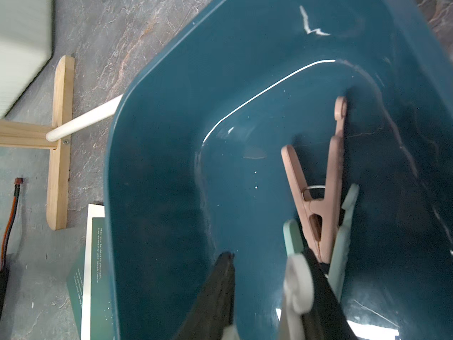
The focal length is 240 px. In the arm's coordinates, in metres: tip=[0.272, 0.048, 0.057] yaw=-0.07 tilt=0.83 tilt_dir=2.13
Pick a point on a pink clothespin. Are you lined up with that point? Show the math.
Pink clothespin: at (319, 212)
Spot straight below the gripper: (275, 273)
Error right in the picture: about 0.007 m
Error up in the picture: about 0.019 m
Picture right, in the arm's axes = (cos(yaw), sin(yaw)) = (cos(-0.07), sin(-0.07)) = (0.998, -0.070)
Picture up, in the arm's axes = (-sin(yaw), cos(yaw)) = (0.070, 0.998)
Move = error right * picture right + error up * picture up = 0.007 * (0.998, -0.070) + 0.019 * (0.070, 0.998) = (0.008, 0.018) m
Target = tip + move = (0.272, 0.048) + (0.008, 0.018) = (0.280, 0.066) m
Distance to move = sqrt(0.008^2 + 0.018^2) = 0.01970 m
Lined up (within 0.02 m)? 0.01970 < 0.02, so yes
